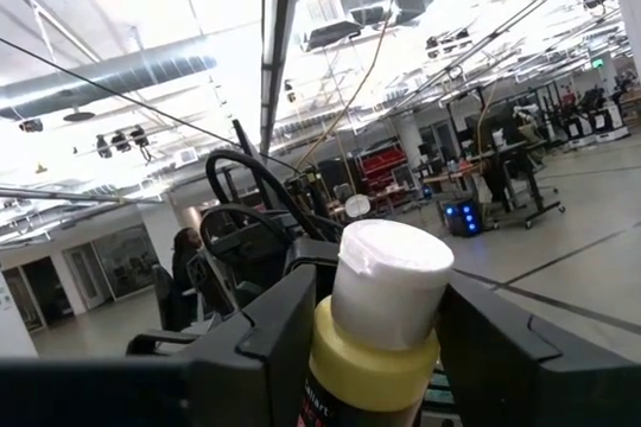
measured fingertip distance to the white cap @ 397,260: 26 millimeters.
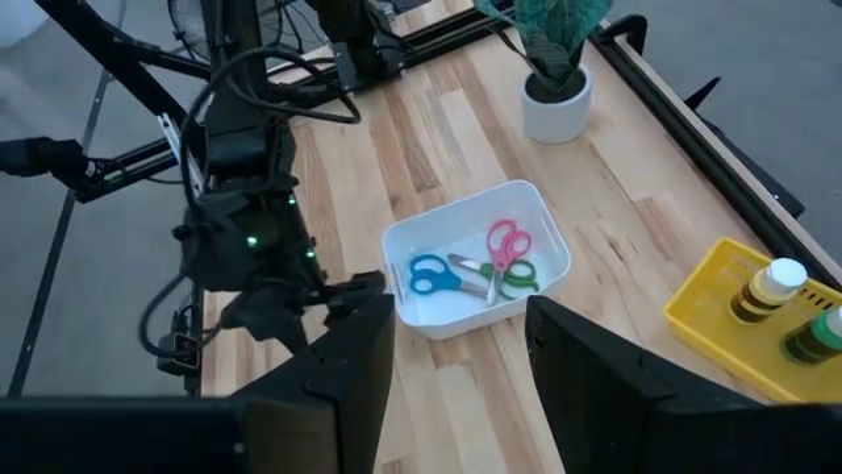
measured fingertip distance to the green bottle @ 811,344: 447 millimeters.
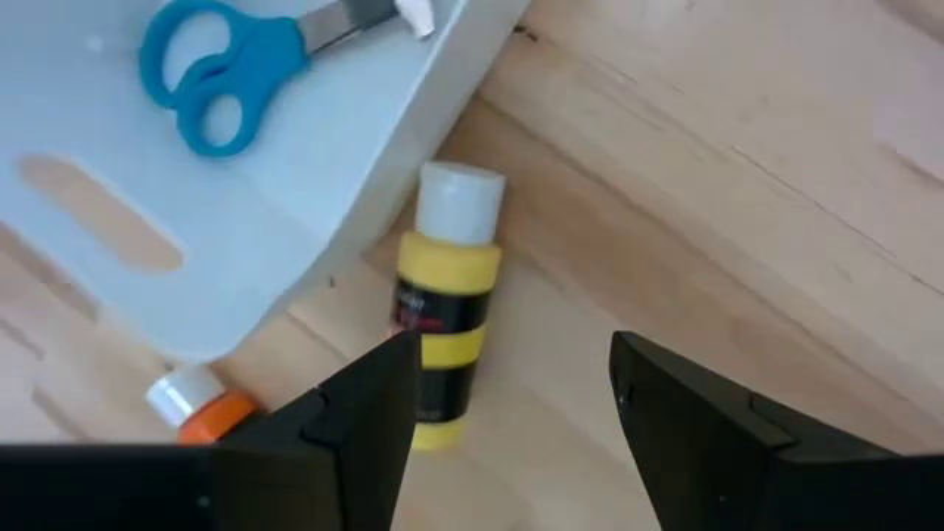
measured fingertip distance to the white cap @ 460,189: 55 millimeters.
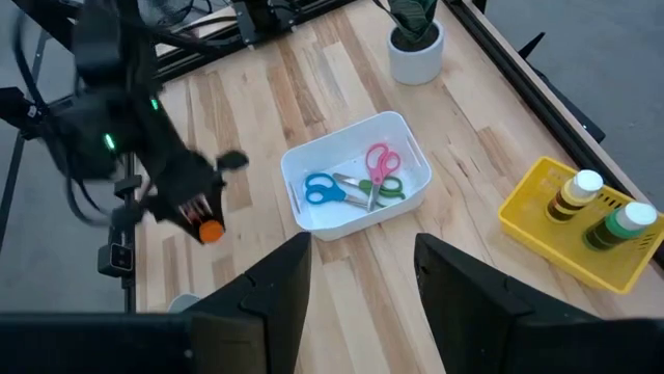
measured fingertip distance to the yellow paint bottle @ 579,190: 389 millimeters.
